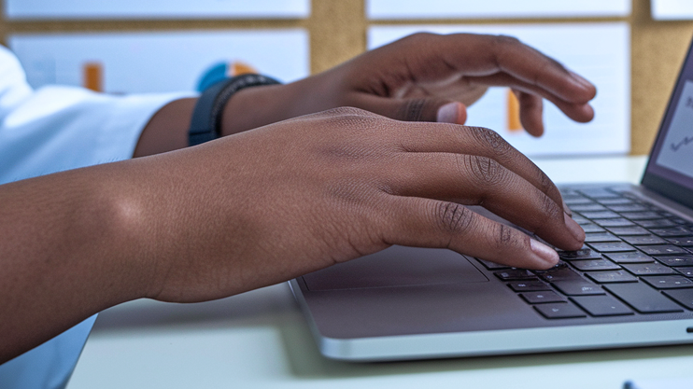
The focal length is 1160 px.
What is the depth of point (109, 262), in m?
0.52
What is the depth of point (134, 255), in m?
0.52
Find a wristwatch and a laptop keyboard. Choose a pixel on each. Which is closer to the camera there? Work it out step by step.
Wristwatch: at (217, 104), depth ~ 85.6 cm
Laptop keyboard: at (654, 267), depth ~ 58.8 cm
Compare the depths: 58.8 < 85.6
Closer: laptop keyboard
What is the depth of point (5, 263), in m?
0.51
